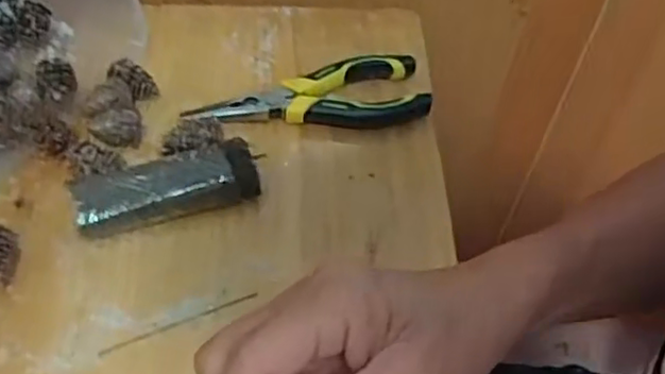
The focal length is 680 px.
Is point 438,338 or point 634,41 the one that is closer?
point 438,338

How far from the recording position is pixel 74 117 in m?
0.443

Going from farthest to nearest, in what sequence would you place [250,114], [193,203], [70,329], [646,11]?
[646,11]
[250,114]
[193,203]
[70,329]

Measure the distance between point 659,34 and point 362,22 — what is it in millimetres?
307

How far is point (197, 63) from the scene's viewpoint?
0.497 metres

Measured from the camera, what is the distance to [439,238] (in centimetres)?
40.5

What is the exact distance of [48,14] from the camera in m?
0.479

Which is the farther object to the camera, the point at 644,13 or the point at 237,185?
the point at 644,13

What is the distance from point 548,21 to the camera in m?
0.631

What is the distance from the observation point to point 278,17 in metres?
0.515

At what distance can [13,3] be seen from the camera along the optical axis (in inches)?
19.09

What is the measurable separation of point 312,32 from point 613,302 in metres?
0.290

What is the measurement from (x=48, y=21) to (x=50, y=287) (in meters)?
0.206

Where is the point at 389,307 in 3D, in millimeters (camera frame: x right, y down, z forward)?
(20, 43, 242)

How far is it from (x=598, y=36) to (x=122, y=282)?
0.490 m

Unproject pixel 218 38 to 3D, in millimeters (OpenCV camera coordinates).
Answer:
(-86, -111, 513)

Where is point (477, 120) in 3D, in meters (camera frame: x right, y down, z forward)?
(0.160, -0.073, 0.751)

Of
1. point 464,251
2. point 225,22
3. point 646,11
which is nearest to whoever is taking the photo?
point 225,22

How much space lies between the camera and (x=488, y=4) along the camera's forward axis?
60.5cm

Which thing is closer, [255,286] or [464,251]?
[255,286]

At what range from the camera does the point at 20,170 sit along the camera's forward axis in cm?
41.9

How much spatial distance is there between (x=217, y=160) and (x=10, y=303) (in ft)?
0.446

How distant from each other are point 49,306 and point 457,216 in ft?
1.973
